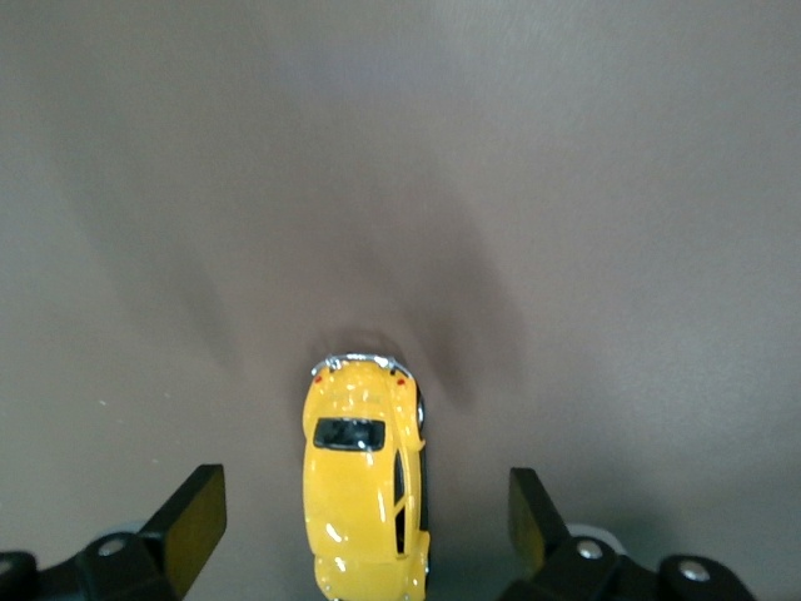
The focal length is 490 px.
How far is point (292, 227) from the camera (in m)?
0.188
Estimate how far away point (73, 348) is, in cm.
21.7
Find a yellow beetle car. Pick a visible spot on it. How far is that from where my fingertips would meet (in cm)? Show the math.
Where the fingertips would meet: at (371, 478), depth ≈ 16.4 cm
Yellow beetle car: at (366, 510), depth ≈ 16.7 cm
Ahead = object depth - fingertip depth = 16.7 - 16.4 = 0.3 cm
Right of the fingertips ≈ -0.2 cm
Down from the fingertips ≈ 1.2 cm
Straight-line distance = √(ahead² + right² + down²) = √(0.3² + (-0.2)² + 1.2²) = 1.3 cm
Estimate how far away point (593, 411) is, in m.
0.179
